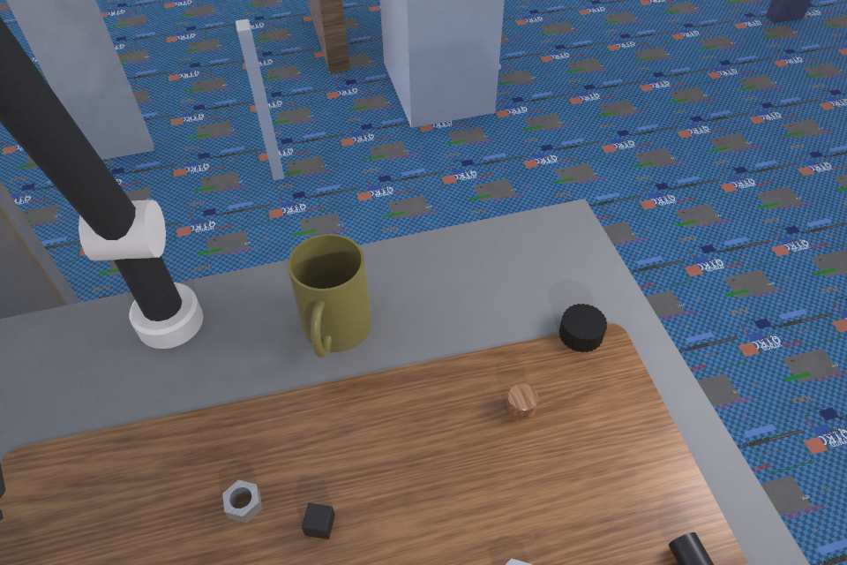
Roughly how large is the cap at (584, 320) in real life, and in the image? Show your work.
Actual size ≈ 5.5 cm
Edges: (577, 351), (588, 304)
Size in pixels = √((588 − 577)² + (351 − 304)²) = 48 px
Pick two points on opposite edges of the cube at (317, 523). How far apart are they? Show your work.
Actual size ≈ 2.8 cm
Edges: (315, 537), (321, 505)
Size in pixels = √((321 − 315)² + (537 − 505)²) = 33 px
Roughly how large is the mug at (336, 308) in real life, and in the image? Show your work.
Actual size ≈ 13.2 cm
Edges: (319, 235), (347, 349)
Size in pixels = √((347 − 319)² + (349 − 235)²) = 117 px
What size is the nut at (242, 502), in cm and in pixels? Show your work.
Actual size ≈ 3.9 cm
Edges: (240, 480), (244, 522)
Size in pixels = √((244 − 240)² + (522 − 480)²) = 42 px
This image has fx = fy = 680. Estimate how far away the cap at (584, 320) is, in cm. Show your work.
Depth = focal length × actual size ÷ size in pixels = 680 × 5.5 ÷ 48 = 77.9 cm
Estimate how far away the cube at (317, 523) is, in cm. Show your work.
Depth = focal length × actual size ÷ size in pixels = 680 × 2.8 ÷ 33 = 57.7 cm
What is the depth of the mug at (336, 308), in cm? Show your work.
Depth = focal length × actual size ÷ size in pixels = 680 × 13.2 ÷ 117 = 76.7 cm
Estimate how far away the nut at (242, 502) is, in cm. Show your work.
Depth = focal length × actual size ÷ size in pixels = 680 × 3.9 ÷ 42 = 63.1 cm
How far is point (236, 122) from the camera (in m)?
2.519
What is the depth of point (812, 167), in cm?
231.8
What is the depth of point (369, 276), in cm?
83.8
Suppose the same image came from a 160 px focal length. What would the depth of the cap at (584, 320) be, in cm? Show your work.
Depth = focal length × actual size ÷ size in pixels = 160 × 5.5 ÷ 48 = 18.3 cm
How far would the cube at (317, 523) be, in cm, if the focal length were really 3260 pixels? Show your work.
Depth = focal length × actual size ÷ size in pixels = 3260 × 2.8 ÷ 33 = 276.6 cm
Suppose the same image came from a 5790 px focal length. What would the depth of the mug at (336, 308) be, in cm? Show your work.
Depth = focal length × actual size ÷ size in pixels = 5790 × 13.2 ÷ 117 = 653.2 cm
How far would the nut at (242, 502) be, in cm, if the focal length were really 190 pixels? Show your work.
Depth = focal length × actual size ÷ size in pixels = 190 × 3.9 ÷ 42 = 17.6 cm
